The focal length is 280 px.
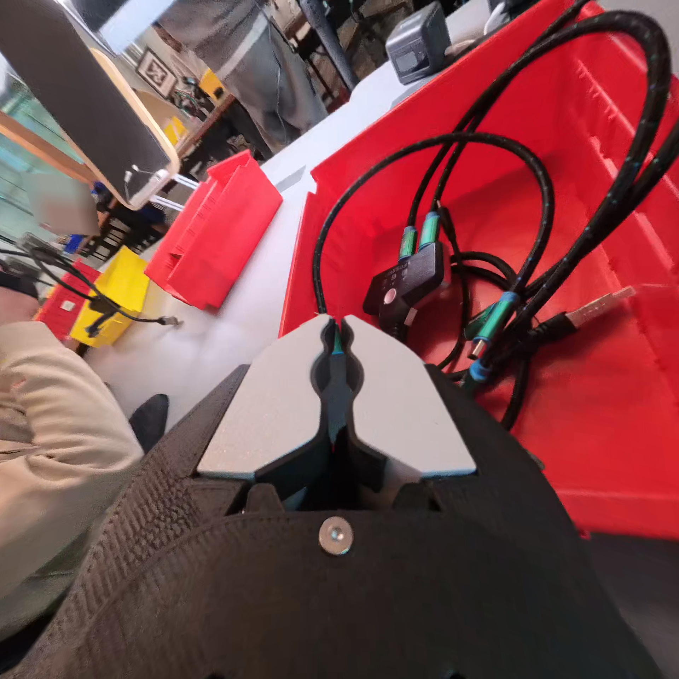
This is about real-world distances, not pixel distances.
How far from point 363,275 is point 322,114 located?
4.577 feet

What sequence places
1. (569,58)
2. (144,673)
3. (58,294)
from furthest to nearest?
1. (58,294)
2. (569,58)
3. (144,673)

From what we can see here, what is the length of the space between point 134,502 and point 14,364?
52.8 centimetres

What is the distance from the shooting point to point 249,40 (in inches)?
42.53

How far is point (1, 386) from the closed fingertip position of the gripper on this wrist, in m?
0.531

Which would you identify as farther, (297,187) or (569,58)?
(297,187)

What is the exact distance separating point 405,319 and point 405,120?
171mm

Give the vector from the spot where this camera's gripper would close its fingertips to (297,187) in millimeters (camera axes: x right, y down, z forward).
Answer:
(-82, -293, 425)

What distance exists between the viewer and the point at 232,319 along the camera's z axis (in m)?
0.502

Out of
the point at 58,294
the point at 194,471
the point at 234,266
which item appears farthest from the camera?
the point at 58,294

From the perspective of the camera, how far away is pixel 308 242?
0.252 m

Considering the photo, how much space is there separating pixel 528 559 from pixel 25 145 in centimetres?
571.8

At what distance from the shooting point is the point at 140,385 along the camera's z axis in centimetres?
63.7

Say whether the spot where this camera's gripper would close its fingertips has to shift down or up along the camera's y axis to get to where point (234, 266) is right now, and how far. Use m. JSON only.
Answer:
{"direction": "up", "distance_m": 0.131}

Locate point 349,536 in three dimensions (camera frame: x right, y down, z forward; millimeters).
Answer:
(2, 35, 51)

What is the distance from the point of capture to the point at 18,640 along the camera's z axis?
0.404 meters

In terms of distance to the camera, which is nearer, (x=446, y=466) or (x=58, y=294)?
(x=446, y=466)

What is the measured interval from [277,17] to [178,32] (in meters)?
0.610

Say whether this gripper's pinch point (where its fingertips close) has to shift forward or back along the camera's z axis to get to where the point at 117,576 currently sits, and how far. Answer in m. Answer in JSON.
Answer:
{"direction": "back", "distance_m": 0.096}

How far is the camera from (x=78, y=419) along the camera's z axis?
0.399 meters

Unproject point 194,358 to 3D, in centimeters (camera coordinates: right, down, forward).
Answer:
(-27.0, 3.5, 53.1)

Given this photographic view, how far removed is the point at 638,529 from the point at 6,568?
22.35 inches

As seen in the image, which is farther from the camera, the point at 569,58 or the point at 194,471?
the point at 569,58

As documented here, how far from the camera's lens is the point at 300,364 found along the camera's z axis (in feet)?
0.311

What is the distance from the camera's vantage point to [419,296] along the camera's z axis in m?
0.215

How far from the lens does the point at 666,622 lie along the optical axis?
4.93 inches

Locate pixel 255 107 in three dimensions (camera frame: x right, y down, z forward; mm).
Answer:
(-373, -1035, 1270)
